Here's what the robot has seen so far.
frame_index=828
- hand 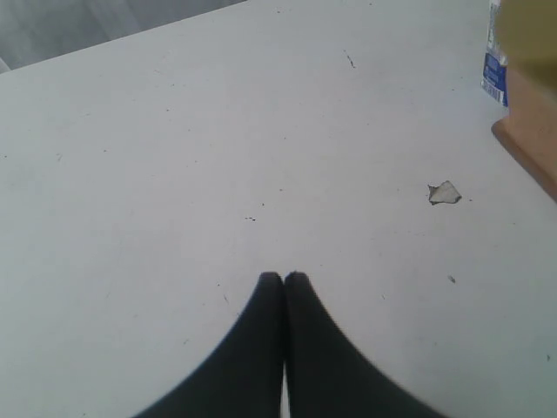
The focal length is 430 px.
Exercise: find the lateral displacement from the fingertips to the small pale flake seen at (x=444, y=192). 11.2 centimeters to the right
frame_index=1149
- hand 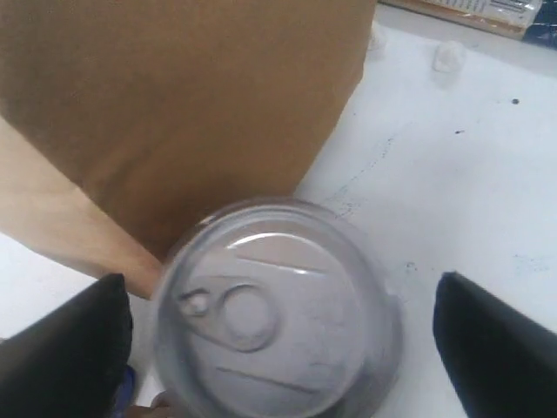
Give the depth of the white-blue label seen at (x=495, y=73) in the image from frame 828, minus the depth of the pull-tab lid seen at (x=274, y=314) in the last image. 21.3 centimeters
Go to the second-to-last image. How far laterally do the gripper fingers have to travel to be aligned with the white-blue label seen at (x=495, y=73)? 16.8 centimeters to the right
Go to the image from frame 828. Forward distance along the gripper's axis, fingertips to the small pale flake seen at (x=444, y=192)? 17.3 centimeters
